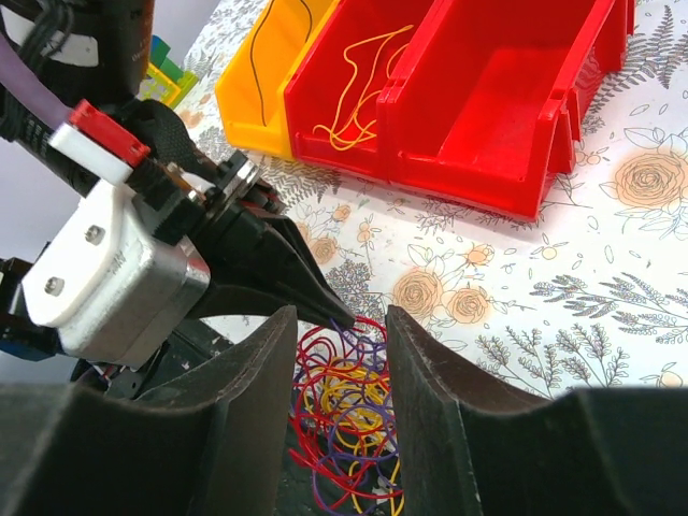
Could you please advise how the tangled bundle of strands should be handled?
Gently, without yanking the strands

Give me the range from the camera to pixel (74, 241).
roughly 128 mm

Less than 680 mm from the camera: is that where pixel (536, 225) is?
yes

Is it the red bin near (483, 183) or the yellow bin near (242, 108) that's farther from the camera?
the yellow bin

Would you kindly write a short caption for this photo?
A robotic gripper reaches into a colourful tangle beside open bins.

Along the viewing direction, how far away is pixel (75, 300)?
roughly 118 mm

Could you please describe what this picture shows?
A black robotic gripper reaches towards a tangle of red, yellow and purple strands, with red and yellow bins on a floral-patterned surface behind it.

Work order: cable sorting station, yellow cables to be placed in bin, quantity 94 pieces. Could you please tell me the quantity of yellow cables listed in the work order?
94 pieces

